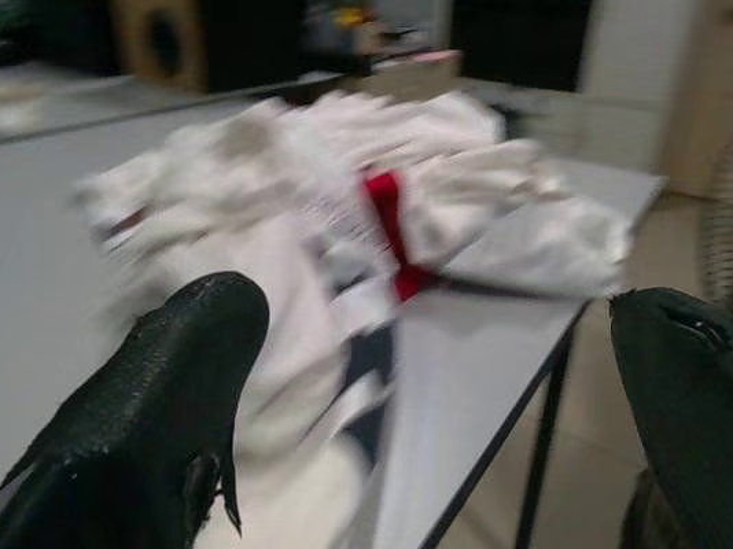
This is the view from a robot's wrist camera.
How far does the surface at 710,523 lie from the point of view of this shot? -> The surface at 710,523 sits about 0.070 meters away.
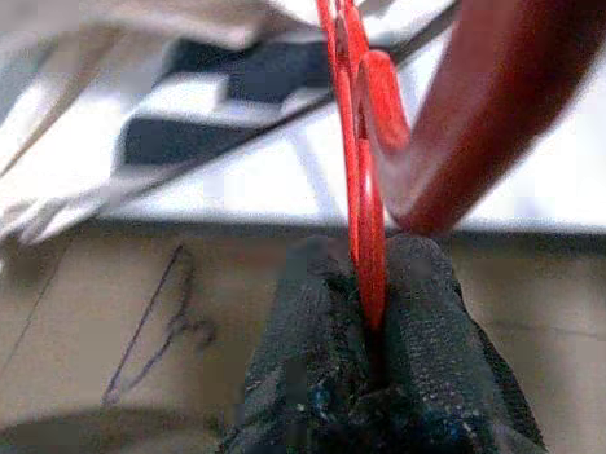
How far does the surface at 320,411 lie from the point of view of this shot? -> The surface at 320,411 sits about 0.057 meters away.
